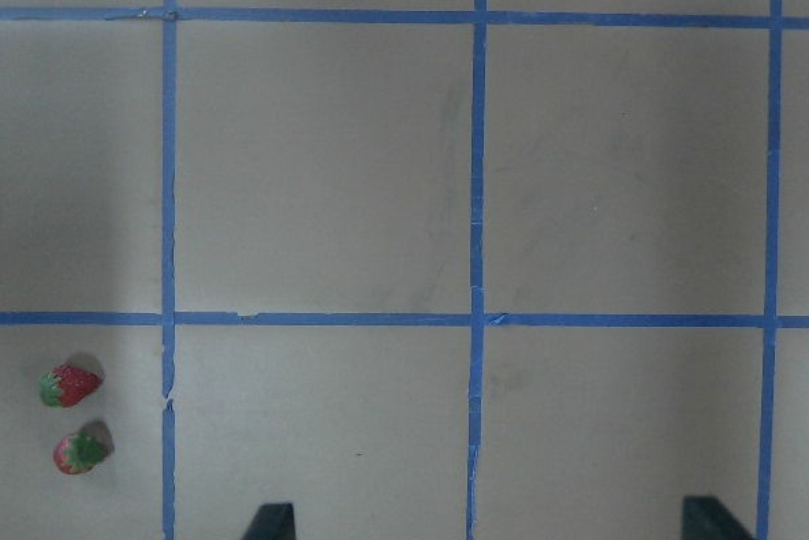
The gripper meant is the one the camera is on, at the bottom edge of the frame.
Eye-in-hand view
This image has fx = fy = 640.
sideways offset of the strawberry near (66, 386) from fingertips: left: 11.6in
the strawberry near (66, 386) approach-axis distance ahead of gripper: 12.2in
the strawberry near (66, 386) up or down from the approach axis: down
